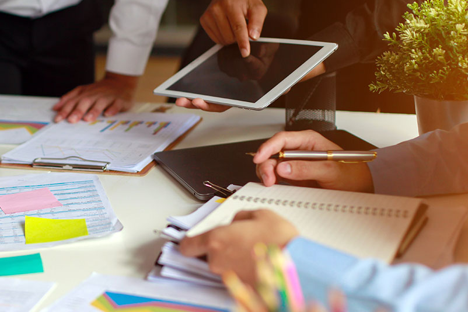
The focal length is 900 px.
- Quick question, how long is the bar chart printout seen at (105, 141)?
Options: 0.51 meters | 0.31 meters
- 0.31 meters
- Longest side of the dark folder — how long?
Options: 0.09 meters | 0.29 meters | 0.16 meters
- 0.29 meters
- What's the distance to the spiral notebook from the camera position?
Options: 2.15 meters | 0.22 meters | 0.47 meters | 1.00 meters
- 1.00 meters
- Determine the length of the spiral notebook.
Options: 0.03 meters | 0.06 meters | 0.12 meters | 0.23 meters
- 0.23 meters
